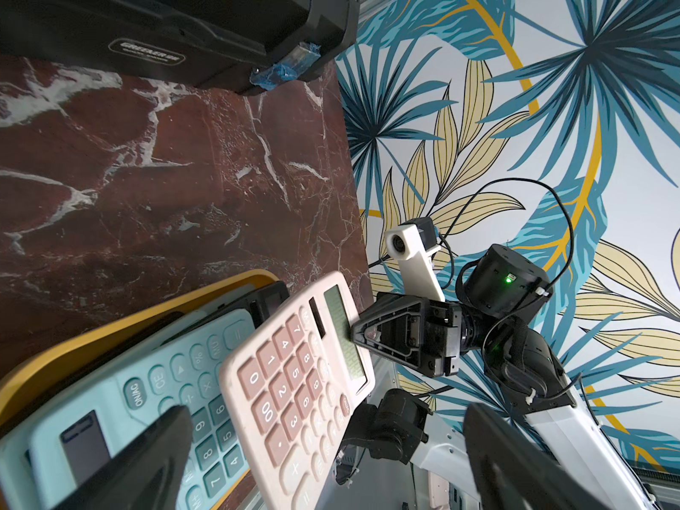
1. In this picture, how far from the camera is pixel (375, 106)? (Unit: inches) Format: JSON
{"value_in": 28.0}
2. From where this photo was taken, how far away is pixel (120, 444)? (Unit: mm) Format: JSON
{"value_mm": 160}
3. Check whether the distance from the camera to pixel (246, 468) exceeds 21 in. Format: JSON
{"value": false}
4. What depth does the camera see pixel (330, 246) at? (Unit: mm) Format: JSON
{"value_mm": 562}
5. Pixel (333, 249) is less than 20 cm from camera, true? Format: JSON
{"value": false}
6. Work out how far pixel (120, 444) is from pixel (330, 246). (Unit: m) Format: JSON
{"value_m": 0.433}
